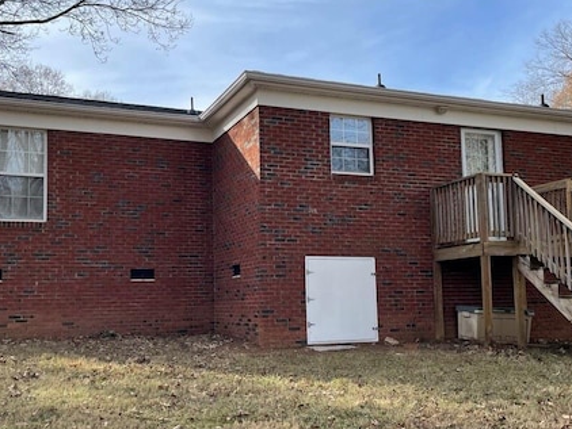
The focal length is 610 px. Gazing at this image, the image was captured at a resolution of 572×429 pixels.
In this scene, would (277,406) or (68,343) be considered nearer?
(277,406)

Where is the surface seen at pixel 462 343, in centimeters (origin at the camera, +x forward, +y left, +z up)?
(1009, -296, -216)

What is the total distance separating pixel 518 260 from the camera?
954 cm

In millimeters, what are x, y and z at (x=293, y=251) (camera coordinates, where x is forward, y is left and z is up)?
(9884, -122, -598)

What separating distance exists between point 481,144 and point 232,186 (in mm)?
4887

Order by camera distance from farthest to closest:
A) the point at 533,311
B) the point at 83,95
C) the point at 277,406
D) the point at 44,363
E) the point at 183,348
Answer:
the point at 83,95
the point at 533,311
the point at 183,348
the point at 44,363
the point at 277,406

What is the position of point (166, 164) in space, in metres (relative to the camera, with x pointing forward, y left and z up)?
(11.74, 2.30, 0.96)

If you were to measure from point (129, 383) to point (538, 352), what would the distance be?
20.0ft

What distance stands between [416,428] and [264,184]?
5536mm

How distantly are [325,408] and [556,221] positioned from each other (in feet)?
16.6

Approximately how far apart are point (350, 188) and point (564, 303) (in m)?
3.82

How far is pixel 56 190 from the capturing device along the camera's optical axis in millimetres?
10913

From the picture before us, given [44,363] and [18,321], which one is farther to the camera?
[18,321]

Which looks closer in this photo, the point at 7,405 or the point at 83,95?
the point at 7,405

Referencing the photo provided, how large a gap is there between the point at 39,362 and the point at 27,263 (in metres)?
3.06

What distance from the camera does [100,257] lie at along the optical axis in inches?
434

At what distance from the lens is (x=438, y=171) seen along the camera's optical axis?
36.6 feet

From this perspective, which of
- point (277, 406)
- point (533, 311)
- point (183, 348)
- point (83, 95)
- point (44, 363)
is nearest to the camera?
point (277, 406)

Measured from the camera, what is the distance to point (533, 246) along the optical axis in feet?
30.0

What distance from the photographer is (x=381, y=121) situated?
10841mm

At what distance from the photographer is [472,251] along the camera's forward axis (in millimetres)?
9738

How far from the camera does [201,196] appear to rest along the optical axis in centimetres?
1195

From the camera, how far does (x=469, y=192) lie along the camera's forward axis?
32.8 ft
